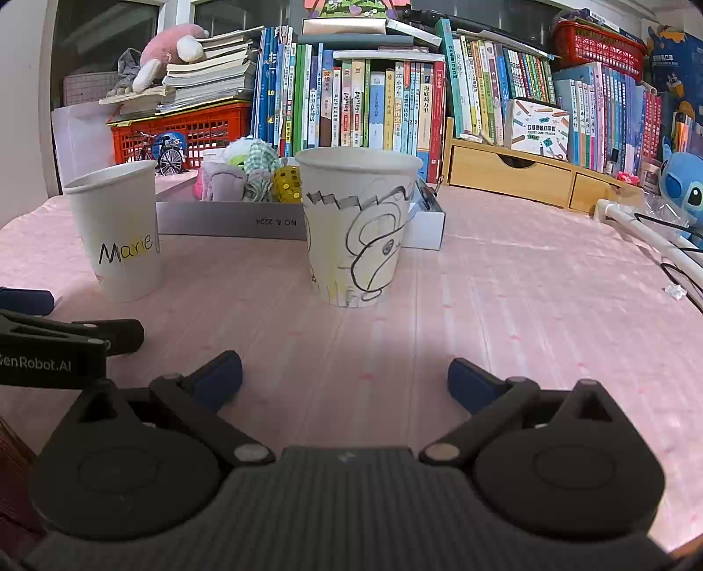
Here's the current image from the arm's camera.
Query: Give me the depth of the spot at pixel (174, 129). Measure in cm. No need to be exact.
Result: Around 55 cm
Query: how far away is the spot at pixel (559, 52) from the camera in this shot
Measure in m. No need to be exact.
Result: Around 0.46 m
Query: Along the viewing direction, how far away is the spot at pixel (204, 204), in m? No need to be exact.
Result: Around 0.27 m
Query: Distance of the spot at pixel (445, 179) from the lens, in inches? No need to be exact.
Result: Around 21 in
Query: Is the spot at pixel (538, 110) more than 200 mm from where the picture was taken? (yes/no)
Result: Yes
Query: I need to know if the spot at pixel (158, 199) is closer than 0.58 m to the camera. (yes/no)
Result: Yes
